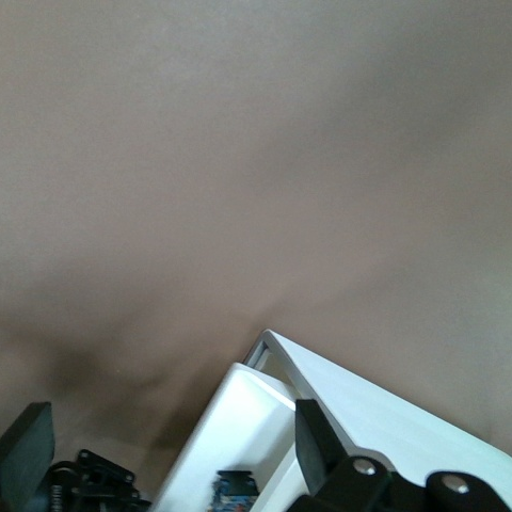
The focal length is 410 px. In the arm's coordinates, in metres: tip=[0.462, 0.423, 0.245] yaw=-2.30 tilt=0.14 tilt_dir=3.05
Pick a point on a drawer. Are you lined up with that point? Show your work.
Drawer: pixel (230, 426)
Going straight down, the gripper lands at: (165, 261)
Error right in the image ≈ 0.053 m
Error up in the image ≈ -0.134 m
Image right, in the arm's axes = (cos(yaw), sin(yaw)) = (cos(-2.30), sin(-2.30)) = (-0.666, -0.746)
Image up, in the arm's axes = (-sin(yaw), cos(yaw)) = (0.746, -0.666)
Move = error right * image right + error up * image up = 0.053 * (-0.666, -0.746) + (-0.134) * (0.746, -0.666) = (-0.135, 0.050) m
Target = tip + move = (0.462, 0.423) + (-0.135, 0.050) = (0.327, 0.473) m
Distance to move = sqrt((-0.135)^2 + 0.050^2) = 0.144 m
Lined up (within 0.02 m)? 0.144 >= 0.02, so no
